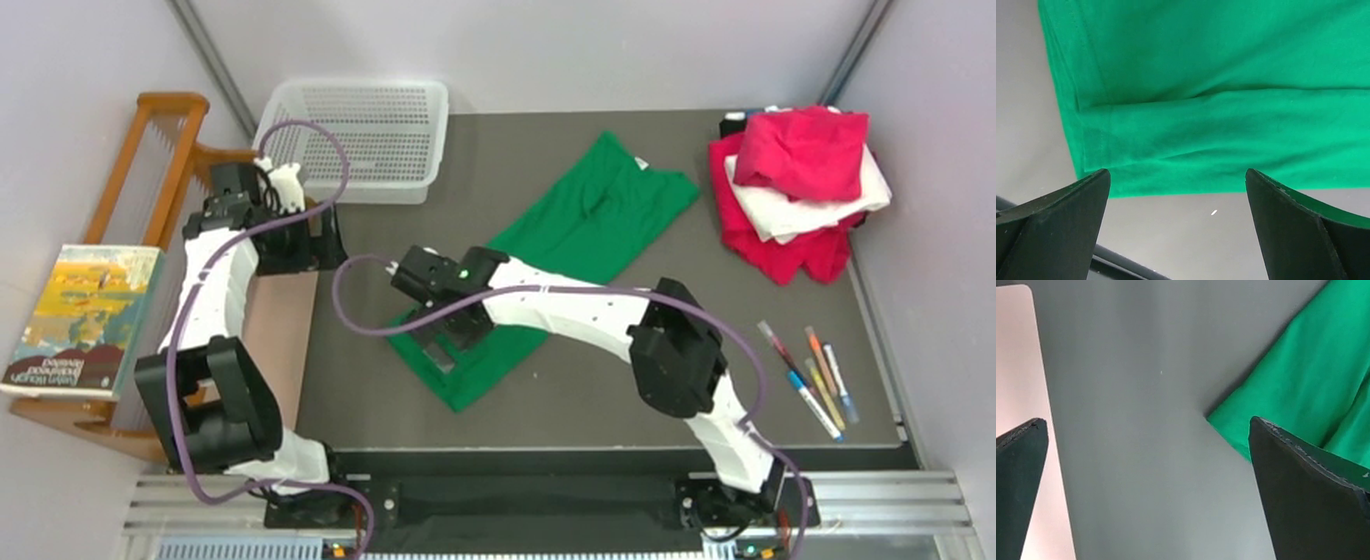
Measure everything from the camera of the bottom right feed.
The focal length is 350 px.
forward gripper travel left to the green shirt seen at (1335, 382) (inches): 4.6
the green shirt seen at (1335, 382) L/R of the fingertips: right
